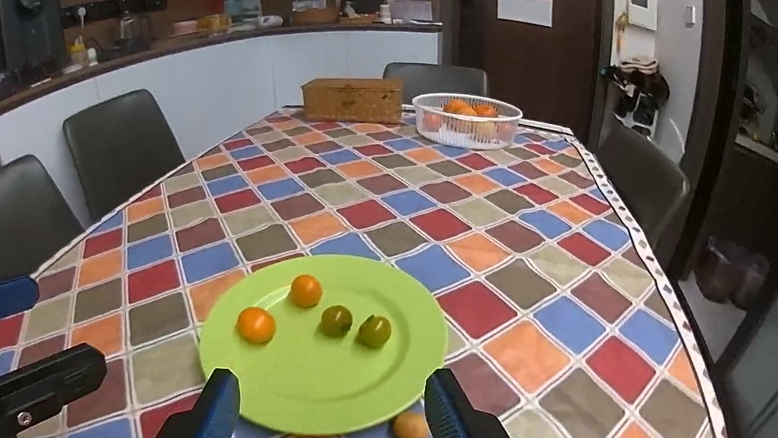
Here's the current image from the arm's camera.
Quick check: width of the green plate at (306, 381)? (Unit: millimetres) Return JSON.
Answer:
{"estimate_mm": 214}
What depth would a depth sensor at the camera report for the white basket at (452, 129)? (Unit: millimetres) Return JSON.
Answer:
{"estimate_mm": 788}
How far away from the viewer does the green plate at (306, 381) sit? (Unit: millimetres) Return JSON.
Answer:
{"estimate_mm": 318}
